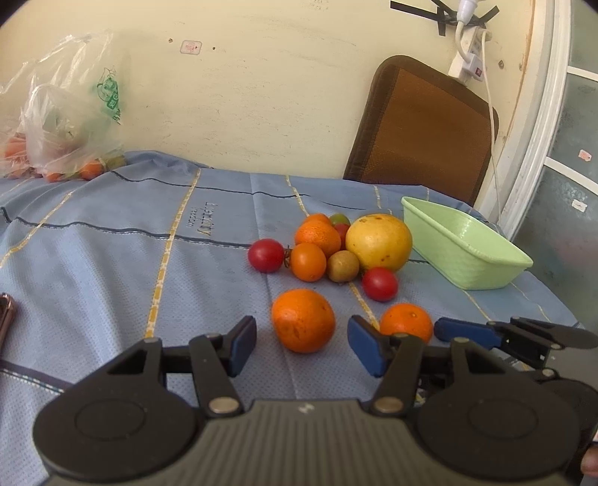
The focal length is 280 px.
Would recording the width of the kiwi at <343, 265> in place of the width of the big yellow grapefruit at <378, 241> overestimate or underestimate the true width of the big yellow grapefruit at <378, 241>? -> Underestimate
In 'the loose orange at <302, 320> is ___ the camera than the kiwi at <343, 265>', which phrase, closer to or farther from, would make the sentence right? -> Closer to
Towing the loose orange at <302, 320> and the kiwi at <343, 265> away from the lens together, is the loose orange at <302, 320> the trailing one? -> Yes
Someone mistakenly called the bigger of these two the smaller one. Which did they call smaller, the big yellow grapefruit at <378, 241> or the kiwi at <343, 265>? -> The big yellow grapefruit
